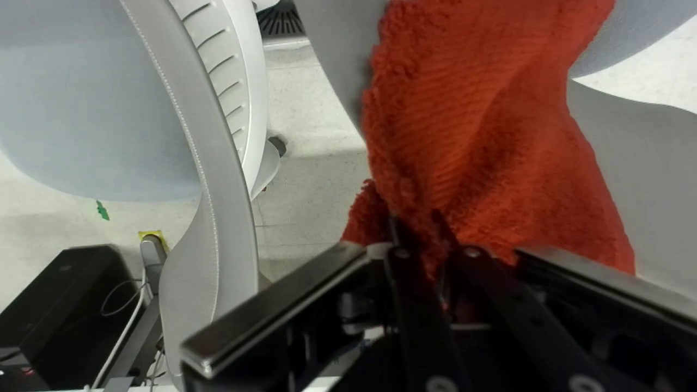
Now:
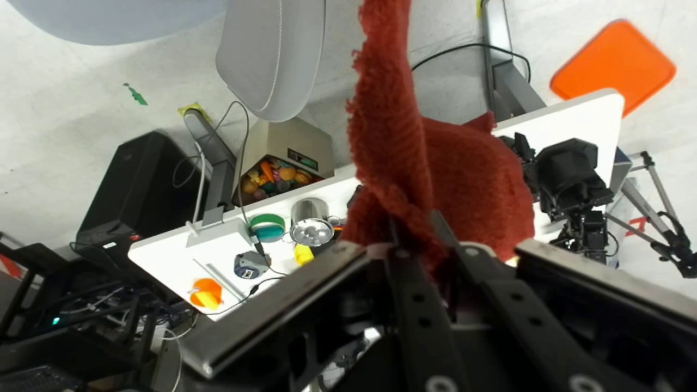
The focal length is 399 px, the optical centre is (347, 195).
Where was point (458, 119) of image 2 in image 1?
hidden
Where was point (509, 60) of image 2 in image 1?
hidden
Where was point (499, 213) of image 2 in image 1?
moved
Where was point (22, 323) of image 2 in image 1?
out of view
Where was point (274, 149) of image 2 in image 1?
hidden
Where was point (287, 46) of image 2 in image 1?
hidden
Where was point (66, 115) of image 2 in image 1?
[21, 208]
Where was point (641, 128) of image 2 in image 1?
hidden
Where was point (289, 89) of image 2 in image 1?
hidden
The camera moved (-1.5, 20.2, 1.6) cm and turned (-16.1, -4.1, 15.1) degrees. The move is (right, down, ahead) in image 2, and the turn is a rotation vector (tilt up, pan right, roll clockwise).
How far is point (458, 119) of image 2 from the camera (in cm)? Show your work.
Same point in image 1: hidden, so can't triangulate
Estimated depth: about 151.1 cm
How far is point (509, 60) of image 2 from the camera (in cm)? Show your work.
Same point in image 1: hidden, so can't triangulate
Estimated depth: about 131.8 cm
